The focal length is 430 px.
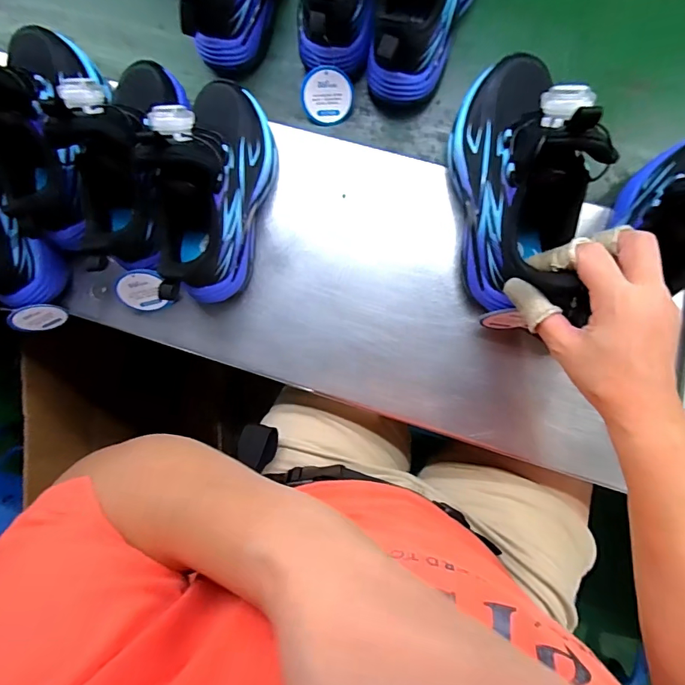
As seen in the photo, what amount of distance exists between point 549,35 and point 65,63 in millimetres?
460

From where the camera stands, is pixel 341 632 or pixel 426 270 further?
pixel 426 270

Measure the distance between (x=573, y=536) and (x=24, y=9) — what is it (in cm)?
80.1

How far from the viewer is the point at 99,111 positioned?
32.5cm

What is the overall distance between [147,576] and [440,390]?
27.7cm

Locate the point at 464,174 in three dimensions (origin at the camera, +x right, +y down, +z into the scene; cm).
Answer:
(10.3, -14.1, 36.3)

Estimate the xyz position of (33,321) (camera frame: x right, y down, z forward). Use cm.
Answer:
(-30.9, -2.1, 43.3)

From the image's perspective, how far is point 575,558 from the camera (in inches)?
16.51

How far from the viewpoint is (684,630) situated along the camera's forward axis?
25.2 cm

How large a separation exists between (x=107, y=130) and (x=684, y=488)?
0.448 m

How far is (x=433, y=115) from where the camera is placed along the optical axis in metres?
0.424

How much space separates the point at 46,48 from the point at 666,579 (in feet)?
2.087

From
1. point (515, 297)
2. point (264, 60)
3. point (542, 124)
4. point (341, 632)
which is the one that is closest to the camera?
point (341, 632)

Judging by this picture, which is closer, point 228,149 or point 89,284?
point 228,149

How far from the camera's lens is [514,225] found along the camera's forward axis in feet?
1.039

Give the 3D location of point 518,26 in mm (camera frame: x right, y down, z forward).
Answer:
(172, -309, 423)

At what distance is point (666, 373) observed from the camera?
264mm

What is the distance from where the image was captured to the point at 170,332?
43.2 cm

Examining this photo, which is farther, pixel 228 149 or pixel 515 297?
pixel 228 149

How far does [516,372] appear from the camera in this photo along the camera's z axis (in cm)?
39.7

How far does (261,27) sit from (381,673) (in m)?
0.509

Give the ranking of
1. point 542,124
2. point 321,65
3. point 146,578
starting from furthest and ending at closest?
point 321,65 → point 542,124 → point 146,578

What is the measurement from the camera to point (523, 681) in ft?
0.302
